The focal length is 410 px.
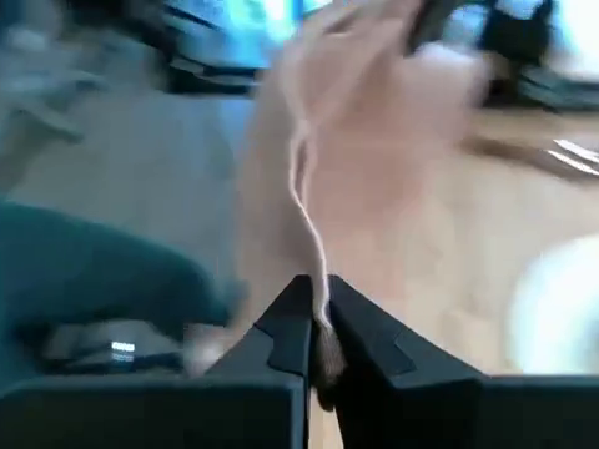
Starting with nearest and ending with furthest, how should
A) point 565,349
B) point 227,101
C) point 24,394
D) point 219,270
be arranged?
point 24,394 → point 565,349 → point 219,270 → point 227,101

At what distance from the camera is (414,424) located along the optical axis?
5.1 cm

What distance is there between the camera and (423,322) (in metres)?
0.49

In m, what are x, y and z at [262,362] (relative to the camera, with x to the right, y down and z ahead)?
(-0.006, 0.021, 0.062)

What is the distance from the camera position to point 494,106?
0.71 meters

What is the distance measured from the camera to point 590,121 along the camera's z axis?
679 millimetres

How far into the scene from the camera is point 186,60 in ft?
2.56

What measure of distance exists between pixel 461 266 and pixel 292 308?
0.50 m

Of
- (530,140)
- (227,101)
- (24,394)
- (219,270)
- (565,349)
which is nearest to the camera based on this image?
(24,394)

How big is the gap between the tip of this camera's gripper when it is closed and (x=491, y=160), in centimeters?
61.2

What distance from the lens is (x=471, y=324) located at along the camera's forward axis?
48.5cm

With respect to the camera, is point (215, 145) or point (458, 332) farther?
point (215, 145)

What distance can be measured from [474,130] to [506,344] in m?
0.36

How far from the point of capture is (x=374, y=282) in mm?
521

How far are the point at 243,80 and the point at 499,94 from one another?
17.68 inches

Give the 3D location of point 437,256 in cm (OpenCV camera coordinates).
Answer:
(18.1, 4.2, 54.1)

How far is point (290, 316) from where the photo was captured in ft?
0.26

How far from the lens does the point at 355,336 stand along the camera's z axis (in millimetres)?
73

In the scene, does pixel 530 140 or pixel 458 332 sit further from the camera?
pixel 530 140

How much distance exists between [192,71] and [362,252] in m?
0.49

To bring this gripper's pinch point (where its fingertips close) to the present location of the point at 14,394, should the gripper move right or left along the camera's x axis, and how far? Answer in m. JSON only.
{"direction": "left", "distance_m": 0.030}

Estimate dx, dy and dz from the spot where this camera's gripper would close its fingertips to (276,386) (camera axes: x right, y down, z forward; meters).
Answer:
(-0.008, -0.006, -0.076)

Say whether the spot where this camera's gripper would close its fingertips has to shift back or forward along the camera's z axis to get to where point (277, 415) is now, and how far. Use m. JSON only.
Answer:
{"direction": "back", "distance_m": 0.075}

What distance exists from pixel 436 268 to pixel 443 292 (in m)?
0.03

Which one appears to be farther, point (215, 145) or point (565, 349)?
point (215, 145)

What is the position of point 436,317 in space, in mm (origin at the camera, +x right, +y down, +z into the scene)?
(163, 111, 491)
